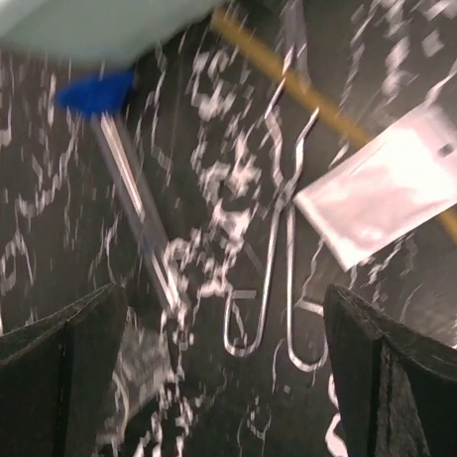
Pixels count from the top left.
(1) Looking from the camera, on which side of the blue-capped tube near x=133, y=203 would you fail to find the white card near x=389, y=183, left or right?
Solution: left
(2) Which way would a fan aimed from the blue-capped tube near x=133, y=203 at the white card near x=389, y=183 push the air, left or right as seen by the camera?
Solution: right
